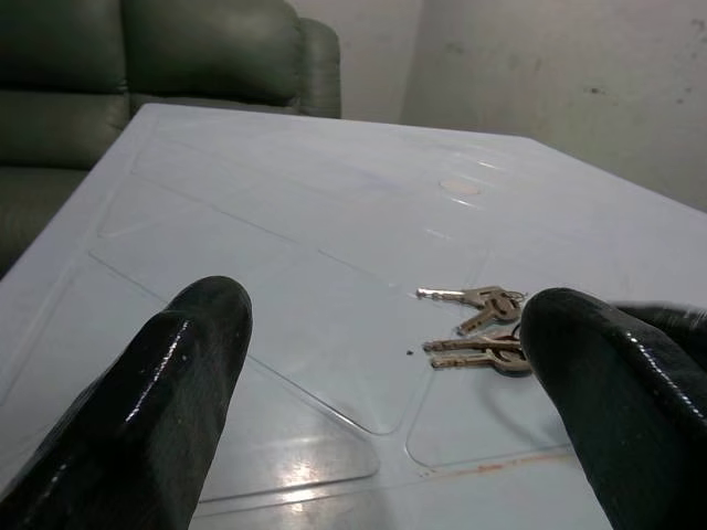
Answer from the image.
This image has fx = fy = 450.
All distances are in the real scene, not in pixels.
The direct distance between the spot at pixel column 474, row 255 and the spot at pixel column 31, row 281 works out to 285mm.
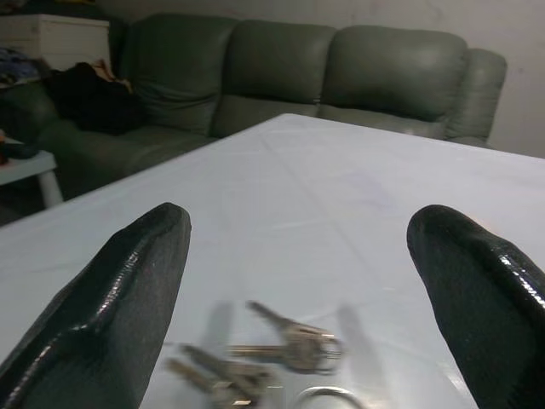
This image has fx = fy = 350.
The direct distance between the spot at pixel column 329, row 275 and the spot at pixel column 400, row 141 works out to 616mm.
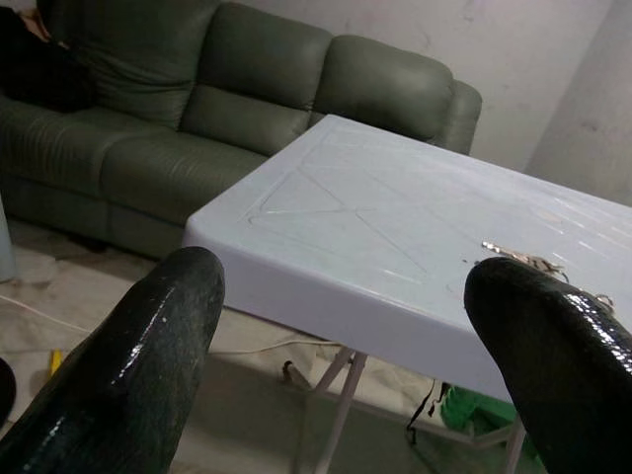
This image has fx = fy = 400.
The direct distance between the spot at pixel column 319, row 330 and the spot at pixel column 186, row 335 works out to 170mm.
